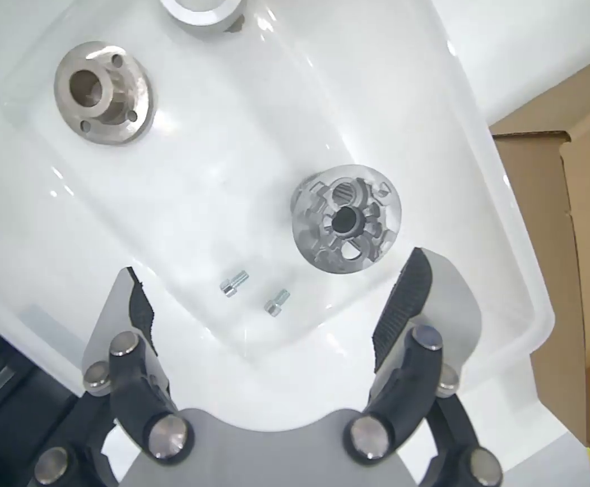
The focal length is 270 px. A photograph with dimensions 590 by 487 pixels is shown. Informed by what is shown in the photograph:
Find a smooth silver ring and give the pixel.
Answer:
(201,17)

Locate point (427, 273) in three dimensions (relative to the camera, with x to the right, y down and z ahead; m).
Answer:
(0.043, 0.011, 0.092)

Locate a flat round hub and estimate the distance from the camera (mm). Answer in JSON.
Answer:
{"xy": [124, 87], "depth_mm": 152}

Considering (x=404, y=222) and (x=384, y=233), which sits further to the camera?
(x=404, y=222)

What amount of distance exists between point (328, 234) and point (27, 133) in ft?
0.666

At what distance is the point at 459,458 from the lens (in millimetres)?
67

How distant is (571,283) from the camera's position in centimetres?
16.7

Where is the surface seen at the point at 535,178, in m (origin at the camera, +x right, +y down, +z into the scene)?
(0.141, -0.038, 0.158)

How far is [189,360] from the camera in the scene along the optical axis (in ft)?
0.759

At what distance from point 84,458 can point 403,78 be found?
0.786ft

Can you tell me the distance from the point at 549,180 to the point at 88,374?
0.740ft

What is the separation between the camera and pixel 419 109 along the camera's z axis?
190mm

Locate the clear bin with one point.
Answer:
(211, 186)

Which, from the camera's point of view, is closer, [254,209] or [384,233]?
[384,233]

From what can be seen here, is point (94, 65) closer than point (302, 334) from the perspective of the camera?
Yes

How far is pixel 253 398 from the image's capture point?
254 millimetres

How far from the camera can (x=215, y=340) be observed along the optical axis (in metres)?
0.230

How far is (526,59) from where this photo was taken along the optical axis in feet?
0.613

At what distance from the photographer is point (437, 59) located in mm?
181

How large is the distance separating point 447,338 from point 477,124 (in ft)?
0.607
